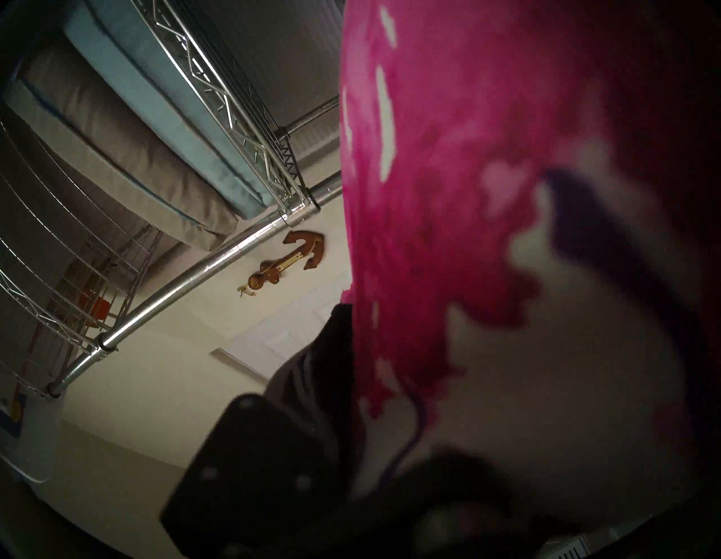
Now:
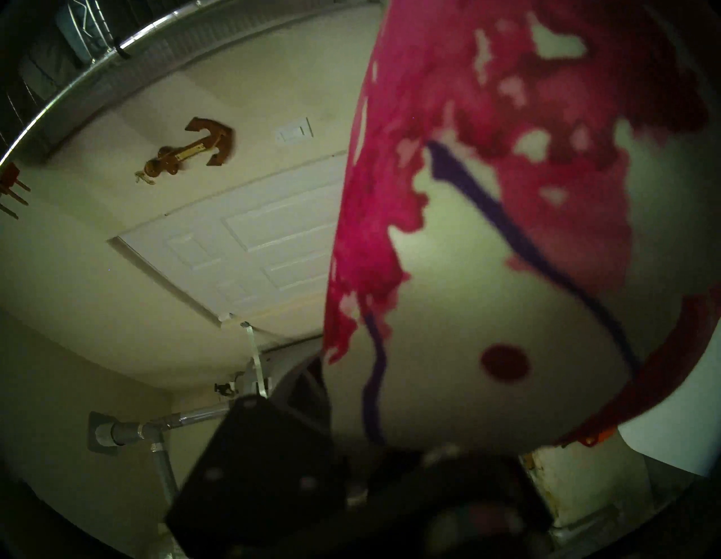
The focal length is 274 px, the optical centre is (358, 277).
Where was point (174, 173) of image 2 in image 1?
[276, 282]
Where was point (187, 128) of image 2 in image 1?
[285, 241]
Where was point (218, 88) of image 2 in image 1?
hidden
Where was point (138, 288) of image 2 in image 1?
[238, 391]
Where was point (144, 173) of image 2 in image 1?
[248, 287]
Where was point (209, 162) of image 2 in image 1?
[305, 267]
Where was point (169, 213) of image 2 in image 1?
[268, 317]
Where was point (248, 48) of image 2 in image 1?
[330, 162]
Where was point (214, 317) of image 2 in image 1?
hidden
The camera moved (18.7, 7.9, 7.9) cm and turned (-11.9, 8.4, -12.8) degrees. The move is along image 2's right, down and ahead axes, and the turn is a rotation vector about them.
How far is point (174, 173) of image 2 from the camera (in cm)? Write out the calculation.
In image 1: (276, 282)
Lens distortion: too large to triangulate
Estimated depth ≈ 79.0 cm
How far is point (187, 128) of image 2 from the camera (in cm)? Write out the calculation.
In image 1: (285, 241)
Lens distortion: too large to triangulate
Estimated depth ≈ 71.7 cm
